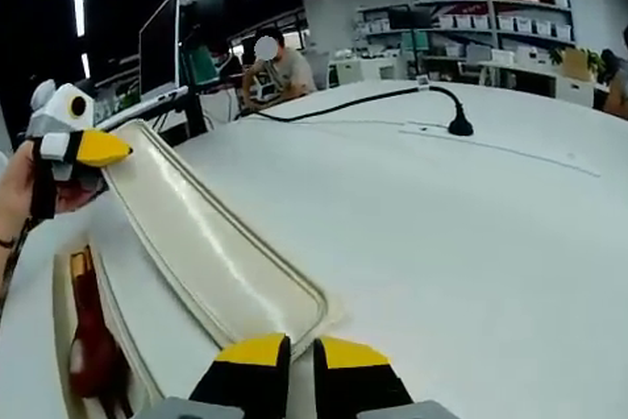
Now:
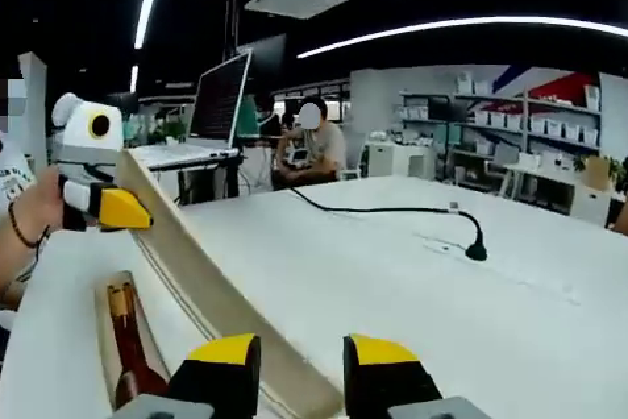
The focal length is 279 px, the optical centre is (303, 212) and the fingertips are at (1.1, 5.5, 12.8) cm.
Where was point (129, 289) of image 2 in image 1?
[91, 250]
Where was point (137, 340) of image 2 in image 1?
[96, 299]
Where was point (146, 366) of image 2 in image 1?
[101, 324]
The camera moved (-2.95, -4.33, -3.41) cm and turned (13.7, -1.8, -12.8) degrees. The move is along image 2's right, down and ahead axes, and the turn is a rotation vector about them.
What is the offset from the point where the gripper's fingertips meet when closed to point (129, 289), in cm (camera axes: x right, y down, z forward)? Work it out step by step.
Same point in image 1: (91, 250)
Lens distortion: too large to triangulate
Depth by eye ≈ 25.0 cm
Right of the camera ≈ -18.7 cm
Down from the camera ≈ 8.3 cm
Offset = (right, down, depth) - fingertips = (-18.7, 8.3, 25.0) - (1.1, 5.5, 12.8) = (-19.8, 2.8, 12.2) cm
Between the fingers? no
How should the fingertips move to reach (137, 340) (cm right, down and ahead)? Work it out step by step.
Same point in image 1: (96, 299)
Lens distortion: too large to triangulate
Depth by eye ≈ 18.8 cm
Right of the camera ≈ -14.1 cm
Down from the camera ≈ 10.9 cm
Offset = (right, down, depth) - fingertips = (-14.1, 10.9, 18.8) - (1.1, 5.5, 12.8) = (-15.2, 5.4, 6.0) cm
Between the fingers? no
